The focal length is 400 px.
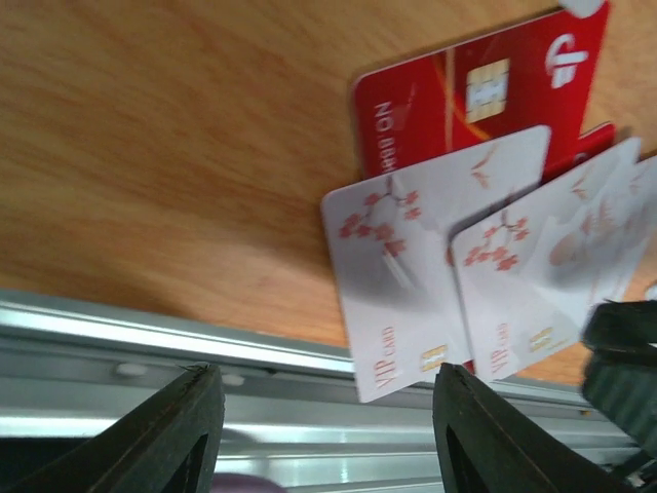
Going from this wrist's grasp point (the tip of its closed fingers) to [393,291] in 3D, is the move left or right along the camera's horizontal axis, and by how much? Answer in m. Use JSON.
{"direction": "right", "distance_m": 0.017}

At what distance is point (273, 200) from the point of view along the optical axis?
0.260 ft

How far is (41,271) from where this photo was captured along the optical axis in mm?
73

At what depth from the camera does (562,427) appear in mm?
238

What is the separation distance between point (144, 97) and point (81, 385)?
0.08 metres

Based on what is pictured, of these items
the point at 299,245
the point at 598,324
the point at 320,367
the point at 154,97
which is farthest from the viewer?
the point at 320,367

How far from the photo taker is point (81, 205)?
0.223 feet

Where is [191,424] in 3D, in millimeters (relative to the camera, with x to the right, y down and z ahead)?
(-27, 37, 81)

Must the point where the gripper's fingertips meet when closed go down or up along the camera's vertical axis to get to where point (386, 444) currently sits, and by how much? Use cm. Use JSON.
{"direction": "down", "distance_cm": 4.9}

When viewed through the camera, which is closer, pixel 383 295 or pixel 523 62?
pixel 523 62

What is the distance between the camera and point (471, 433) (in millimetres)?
76

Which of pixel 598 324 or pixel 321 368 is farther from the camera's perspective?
pixel 321 368

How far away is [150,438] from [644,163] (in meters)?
0.13

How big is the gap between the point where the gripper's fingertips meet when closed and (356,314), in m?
0.02

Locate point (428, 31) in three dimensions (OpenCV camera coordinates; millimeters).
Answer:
(18, -36, 69)

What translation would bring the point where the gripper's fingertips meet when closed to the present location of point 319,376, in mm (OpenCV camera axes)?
(-3, 16, 56)

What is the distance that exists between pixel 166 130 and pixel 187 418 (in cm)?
5.4

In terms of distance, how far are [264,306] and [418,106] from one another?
0.06 meters

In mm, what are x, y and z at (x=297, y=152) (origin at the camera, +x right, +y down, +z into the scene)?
(-5, -17, 74)

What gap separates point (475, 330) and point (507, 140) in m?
0.07

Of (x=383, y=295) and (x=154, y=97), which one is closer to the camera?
(x=154, y=97)

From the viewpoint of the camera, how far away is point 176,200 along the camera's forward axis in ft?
0.24

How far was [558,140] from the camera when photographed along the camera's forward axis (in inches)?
3.64

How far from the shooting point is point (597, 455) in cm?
29.7

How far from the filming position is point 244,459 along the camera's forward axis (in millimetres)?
135

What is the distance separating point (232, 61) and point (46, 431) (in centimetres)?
9.5

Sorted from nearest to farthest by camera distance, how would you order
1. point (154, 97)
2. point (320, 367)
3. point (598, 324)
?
1. point (154, 97)
2. point (598, 324)
3. point (320, 367)
